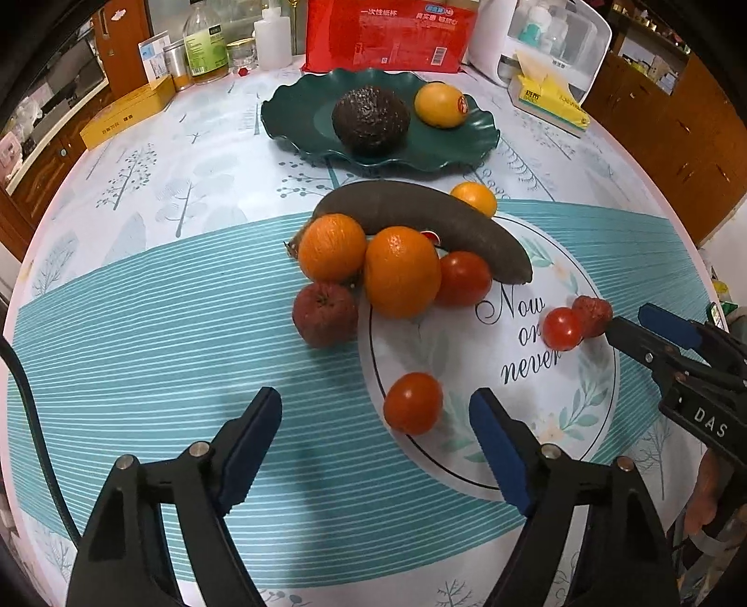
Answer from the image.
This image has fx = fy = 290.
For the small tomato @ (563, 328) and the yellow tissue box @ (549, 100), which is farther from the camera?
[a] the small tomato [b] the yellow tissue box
b
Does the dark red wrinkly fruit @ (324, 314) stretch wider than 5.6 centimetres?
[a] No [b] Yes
a
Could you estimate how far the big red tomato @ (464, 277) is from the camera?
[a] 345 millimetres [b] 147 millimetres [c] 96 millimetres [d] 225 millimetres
b
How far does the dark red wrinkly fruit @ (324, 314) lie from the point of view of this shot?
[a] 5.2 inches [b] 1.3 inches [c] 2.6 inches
a
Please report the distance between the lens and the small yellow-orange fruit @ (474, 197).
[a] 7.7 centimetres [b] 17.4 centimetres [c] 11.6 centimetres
b
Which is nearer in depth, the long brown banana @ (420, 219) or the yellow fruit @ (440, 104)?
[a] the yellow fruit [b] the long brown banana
b
